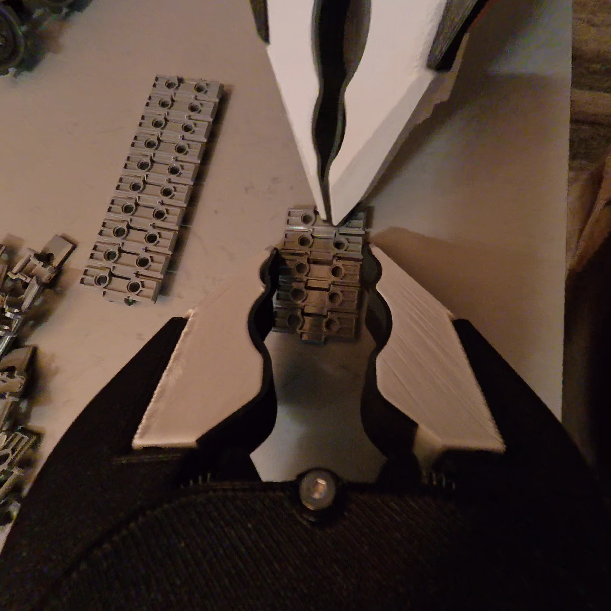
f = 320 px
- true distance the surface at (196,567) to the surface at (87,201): 0.180 m
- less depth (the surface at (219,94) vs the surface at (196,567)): The surface at (196,567)
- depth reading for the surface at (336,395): 0.142 m
